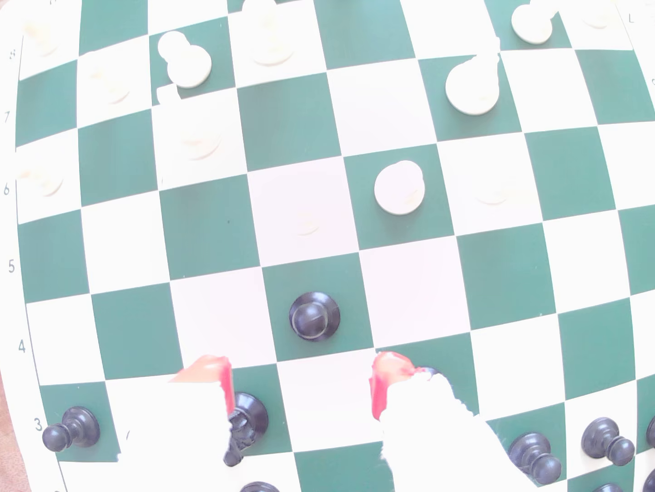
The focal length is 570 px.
What's the depth to the black pawn at 314,315 in inches?
7.8 inches
What is the depth value of pixel 82,344 in inches?
8.4 inches
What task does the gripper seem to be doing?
It seems to be moving or picking up a piece in a game of chess.
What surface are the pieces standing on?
They are standing on a green and white checkered chessboard.
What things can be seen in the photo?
There are white chess pieces, black chess pieces, a checkered board and two red-tipped gripper fingers.
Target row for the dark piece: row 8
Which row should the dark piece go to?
The dark piece should go to row 8.
